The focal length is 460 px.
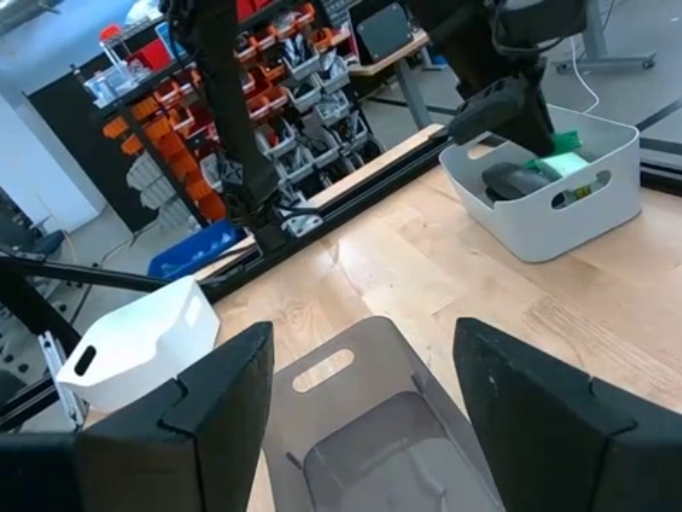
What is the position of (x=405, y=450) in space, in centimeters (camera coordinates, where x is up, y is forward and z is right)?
(-15.3, 36.4, 5.0)

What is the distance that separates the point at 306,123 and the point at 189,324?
1.950 metres

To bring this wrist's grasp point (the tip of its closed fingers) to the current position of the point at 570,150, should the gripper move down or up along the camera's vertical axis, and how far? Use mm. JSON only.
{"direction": "up", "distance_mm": 123}

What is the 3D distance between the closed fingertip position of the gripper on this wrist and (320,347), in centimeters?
28.3

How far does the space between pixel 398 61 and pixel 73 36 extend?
11.038 feet

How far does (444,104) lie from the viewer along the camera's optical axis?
3.642m

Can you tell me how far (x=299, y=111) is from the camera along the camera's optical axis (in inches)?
91.51

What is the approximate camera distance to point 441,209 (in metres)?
0.648

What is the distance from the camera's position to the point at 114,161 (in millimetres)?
4000

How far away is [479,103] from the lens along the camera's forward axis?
37.4 centimetres

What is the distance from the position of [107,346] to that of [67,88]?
396.2 cm

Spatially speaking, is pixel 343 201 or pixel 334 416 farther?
pixel 343 201

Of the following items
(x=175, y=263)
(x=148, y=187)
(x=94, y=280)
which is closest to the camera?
(x=94, y=280)

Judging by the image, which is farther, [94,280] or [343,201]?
[343,201]

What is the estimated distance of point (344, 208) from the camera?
0.769m

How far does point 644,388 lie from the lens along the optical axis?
0.321m

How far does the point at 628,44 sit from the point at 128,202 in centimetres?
407.3

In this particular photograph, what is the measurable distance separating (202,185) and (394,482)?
253.6cm

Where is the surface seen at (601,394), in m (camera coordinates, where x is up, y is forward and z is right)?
(-0.021, 0.069, 0.039)

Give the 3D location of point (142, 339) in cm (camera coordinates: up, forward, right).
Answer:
(-11.6, 62.7, -27.9)

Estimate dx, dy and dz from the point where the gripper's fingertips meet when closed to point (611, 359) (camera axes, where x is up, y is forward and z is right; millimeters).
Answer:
(-58, 241, 196)

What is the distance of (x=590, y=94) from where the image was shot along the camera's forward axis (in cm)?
272.6

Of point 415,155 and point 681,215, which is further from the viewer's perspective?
point 415,155

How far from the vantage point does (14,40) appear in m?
3.923

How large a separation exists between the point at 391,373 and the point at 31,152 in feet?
16.551

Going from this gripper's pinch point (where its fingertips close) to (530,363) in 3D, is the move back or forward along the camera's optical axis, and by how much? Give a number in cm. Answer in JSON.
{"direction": "back", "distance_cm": 2.8}

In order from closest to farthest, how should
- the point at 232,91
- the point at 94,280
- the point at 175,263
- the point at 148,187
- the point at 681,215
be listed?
1. the point at 681,215
2. the point at 232,91
3. the point at 94,280
4. the point at 175,263
5. the point at 148,187
